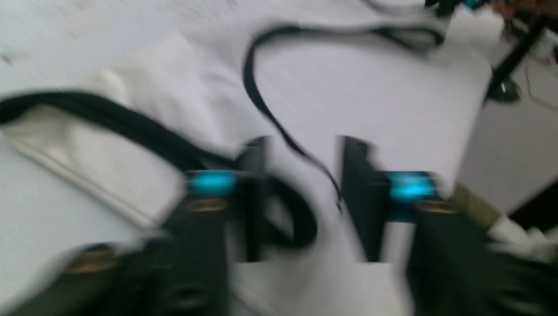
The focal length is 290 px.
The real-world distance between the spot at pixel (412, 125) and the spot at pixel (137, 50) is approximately 8 inches.
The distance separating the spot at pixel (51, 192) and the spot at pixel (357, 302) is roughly 6 inches.
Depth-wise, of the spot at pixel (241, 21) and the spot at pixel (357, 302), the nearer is the spot at pixel (357, 302).
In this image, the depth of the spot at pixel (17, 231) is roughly 5 inches.
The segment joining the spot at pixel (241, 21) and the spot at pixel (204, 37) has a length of 2 inches.
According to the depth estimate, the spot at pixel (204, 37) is 9 inches from the camera.
